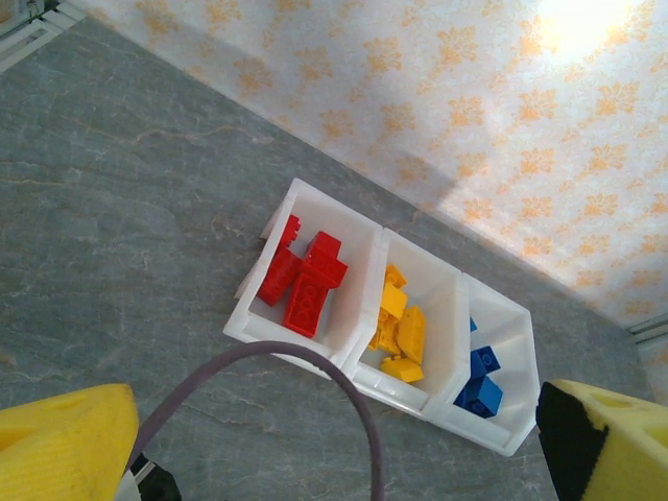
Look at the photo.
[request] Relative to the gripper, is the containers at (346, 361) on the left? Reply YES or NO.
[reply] NO.
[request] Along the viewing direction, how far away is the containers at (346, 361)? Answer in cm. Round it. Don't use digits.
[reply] Forty centimetres.
